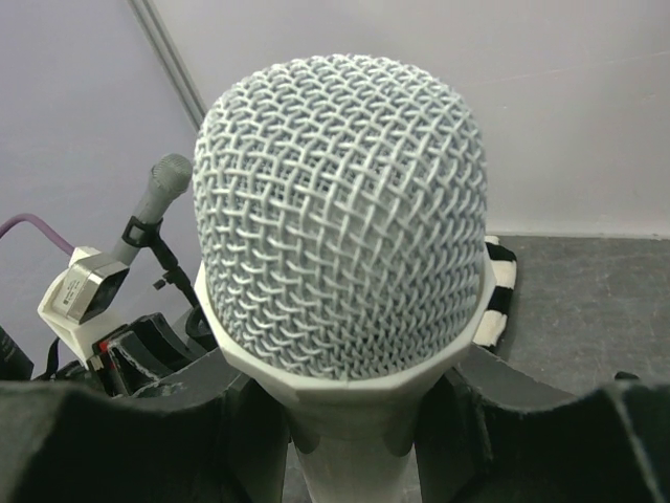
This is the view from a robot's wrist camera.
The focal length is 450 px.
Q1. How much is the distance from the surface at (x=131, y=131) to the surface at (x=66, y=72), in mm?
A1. roughly 132 mm

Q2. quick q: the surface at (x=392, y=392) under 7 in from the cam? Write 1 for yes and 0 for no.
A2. 1

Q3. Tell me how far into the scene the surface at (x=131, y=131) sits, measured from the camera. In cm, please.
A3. It's roughly 83.9 cm from the lens.

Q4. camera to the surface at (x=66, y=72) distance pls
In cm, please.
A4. Close to 74.7 cm.

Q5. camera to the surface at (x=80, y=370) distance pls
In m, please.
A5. The depth is 0.337 m.

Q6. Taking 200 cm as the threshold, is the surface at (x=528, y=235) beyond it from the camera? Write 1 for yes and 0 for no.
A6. 0

